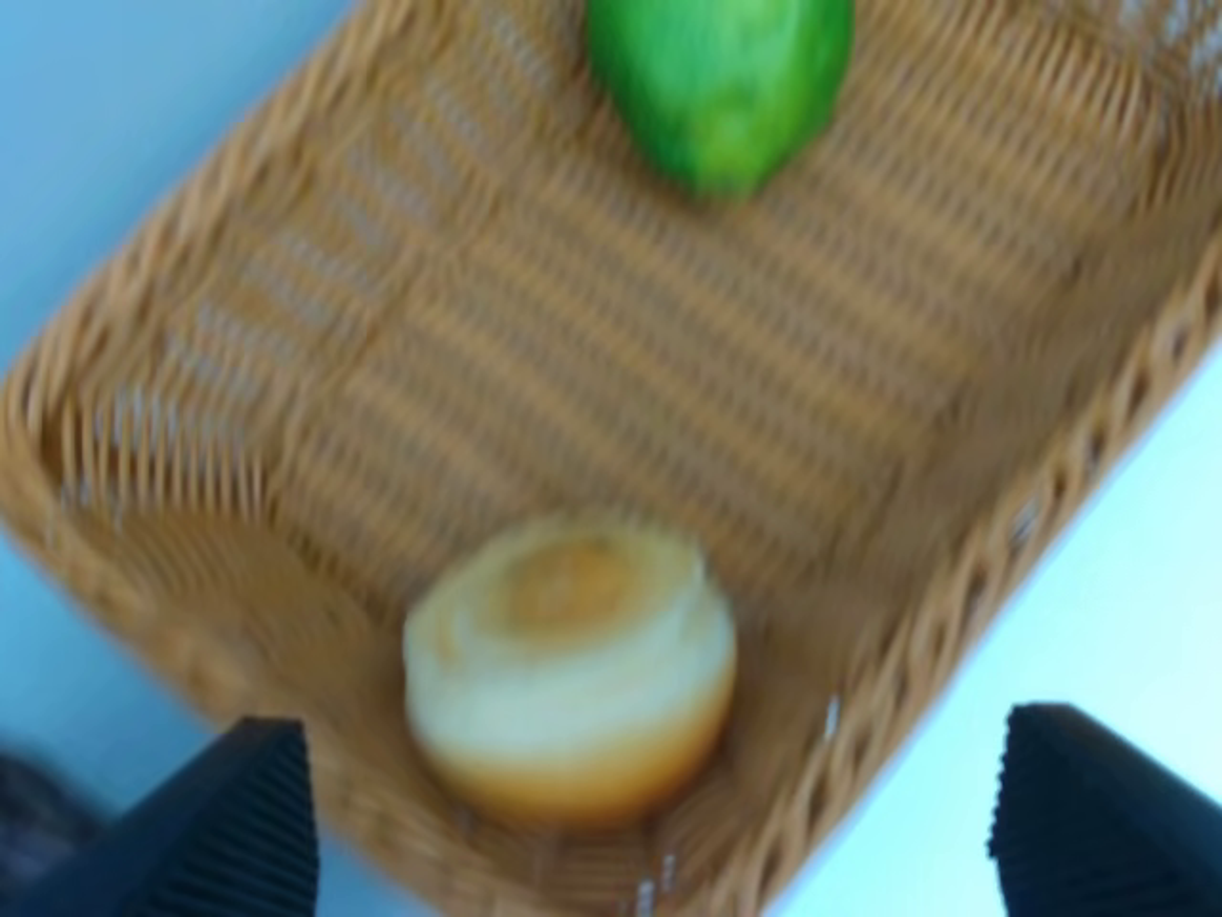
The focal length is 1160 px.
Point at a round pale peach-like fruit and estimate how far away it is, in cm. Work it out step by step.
Location: (571, 667)
Edge pixels: (405, 669), (736, 669)
Apparent size = 736 - 405 = 331 px
Real size ~ 6.9 cm
Distance = focal length * real size / apparent size = 1160 * 6.9 / 331 = 24.2 cm
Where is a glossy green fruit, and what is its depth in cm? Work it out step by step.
Location: (720, 77)
Edge pixels: (615, 100), (835, 100)
Apparent size = 835 - 615 = 220 px
Real size ~ 4.9 cm
Distance = focal length * real size / apparent size = 1160 * 4.9 / 220 = 25.8 cm
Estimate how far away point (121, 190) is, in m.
0.32
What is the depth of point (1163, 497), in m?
0.28
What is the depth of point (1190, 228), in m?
0.25
